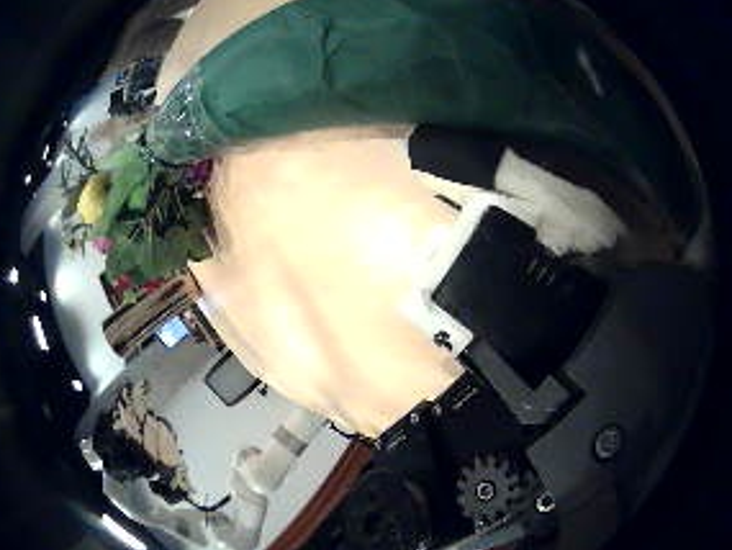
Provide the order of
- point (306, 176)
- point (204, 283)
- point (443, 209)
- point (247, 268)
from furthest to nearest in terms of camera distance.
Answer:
point (204, 283) > point (247, 268) > point (306, 176) > point (443, 209)

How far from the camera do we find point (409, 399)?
0.155 m

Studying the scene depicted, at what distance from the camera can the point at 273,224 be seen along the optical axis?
0.127 meters

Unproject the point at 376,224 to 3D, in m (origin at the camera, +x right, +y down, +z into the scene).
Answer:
(0.005, -0.023, 0.090)

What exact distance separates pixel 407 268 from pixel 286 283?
0.353 feet

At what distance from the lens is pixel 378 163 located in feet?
0.244

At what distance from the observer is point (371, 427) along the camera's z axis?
0.265m

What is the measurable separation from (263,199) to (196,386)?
115.58 inches

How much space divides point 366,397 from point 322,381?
0.250ft

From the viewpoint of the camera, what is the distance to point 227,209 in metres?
0.152

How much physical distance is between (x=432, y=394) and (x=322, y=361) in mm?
121

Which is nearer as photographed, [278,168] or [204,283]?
[278,168]

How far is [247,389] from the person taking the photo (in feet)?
5.079

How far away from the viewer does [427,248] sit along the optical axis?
0.272ft

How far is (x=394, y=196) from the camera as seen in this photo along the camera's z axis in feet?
0.258

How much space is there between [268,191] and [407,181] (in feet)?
0.298

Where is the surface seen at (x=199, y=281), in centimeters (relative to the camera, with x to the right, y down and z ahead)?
(-42.4, 1.4, 40.2)

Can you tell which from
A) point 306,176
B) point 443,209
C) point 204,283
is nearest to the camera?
point 443,209

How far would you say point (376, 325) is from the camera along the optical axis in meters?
0.125

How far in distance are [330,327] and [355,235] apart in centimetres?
8.8

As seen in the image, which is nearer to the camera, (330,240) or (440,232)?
(440,232)

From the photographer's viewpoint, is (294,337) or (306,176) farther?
(294,337)

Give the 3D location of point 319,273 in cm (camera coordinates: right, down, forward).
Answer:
(-3.0, -0.1, 12.7)
